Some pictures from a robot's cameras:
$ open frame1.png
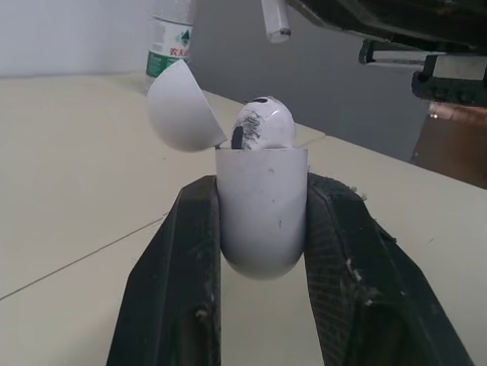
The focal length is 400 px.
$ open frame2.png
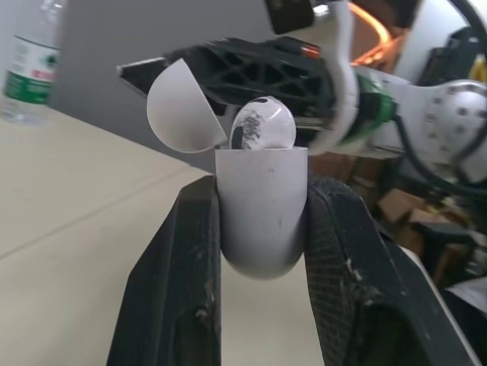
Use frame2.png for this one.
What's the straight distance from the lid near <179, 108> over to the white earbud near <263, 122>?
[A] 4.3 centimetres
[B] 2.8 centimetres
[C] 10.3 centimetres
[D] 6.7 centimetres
[B]
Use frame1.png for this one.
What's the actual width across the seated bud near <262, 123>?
1.2 centimetres.
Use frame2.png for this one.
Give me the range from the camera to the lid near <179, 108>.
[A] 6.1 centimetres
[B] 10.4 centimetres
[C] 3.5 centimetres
[B]
